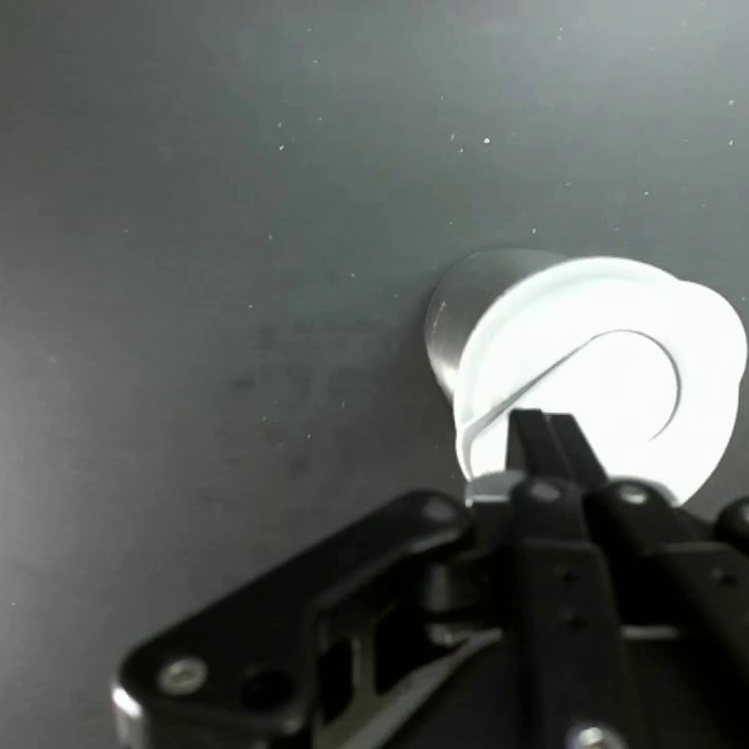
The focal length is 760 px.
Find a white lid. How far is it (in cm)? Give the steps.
Location: (642, 386)
Opposite edges: (478, 324), (737, 406)
Apparent size = sqrt((737 - 478)^2 + (406 - 324)^2) = 272 px
True size ≈ 8.3 cm
Depth = focal length * true size / apparent size = 760 * 8.3 / 272 = 23.2 cm
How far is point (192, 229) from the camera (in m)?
0.461
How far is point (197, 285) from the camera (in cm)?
46.6
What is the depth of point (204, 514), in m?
0.491
